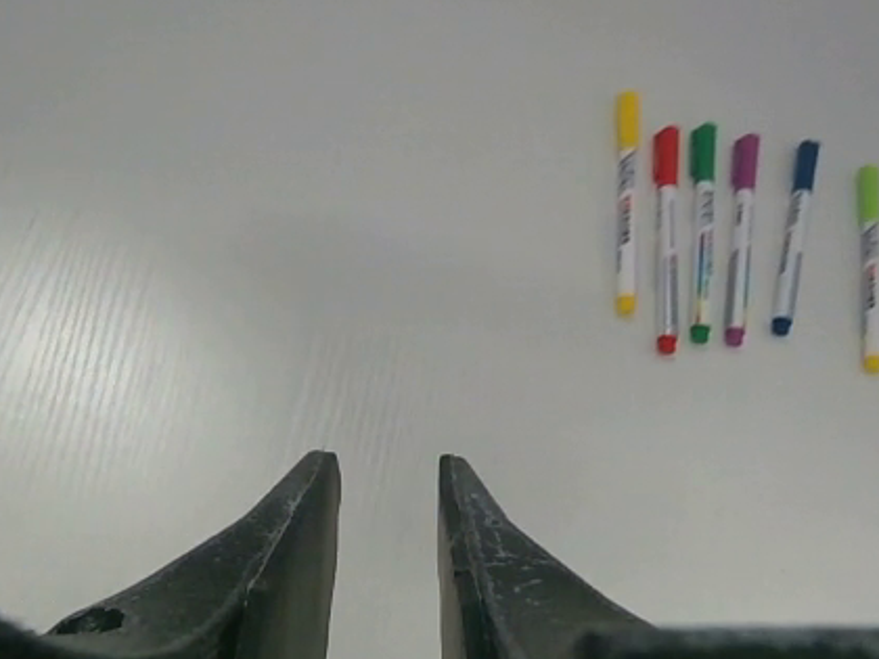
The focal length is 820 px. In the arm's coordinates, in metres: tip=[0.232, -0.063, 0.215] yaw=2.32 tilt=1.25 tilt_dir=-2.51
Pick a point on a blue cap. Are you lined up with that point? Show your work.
Blue cap: pixel (804, 174)
Going straight down, the gripper lands at: (270, 588)
Error right in the picture ≈ 0.302 m
Error up in the picture ≈ 0.253 m
Picture right, in the arm's axes = (cos(yaw), sin(yaw)) = (cos(2.32), sin(2.32)) = (-0.681, 0.732)
Picture up, in the arm's axes = (-sin(yaw), cos(yaw)) = (-0.732, -0.681)
Move = error right · picture right + error up · picture up = 0.302 · (-0.681, 0.732) + 0.253 · (-0.732, -0.681) = (-0.391, 0.049) m
Goal = tip + move = (0.232, -0.063) + (-0.391, 0.049) = (-0.159, -0.014) m
Distance to move = √((-0.391)² + 0.049²) = 0.394 m
Lined up (within 0.02 m)? 0.394 ≥ 0.02, so no
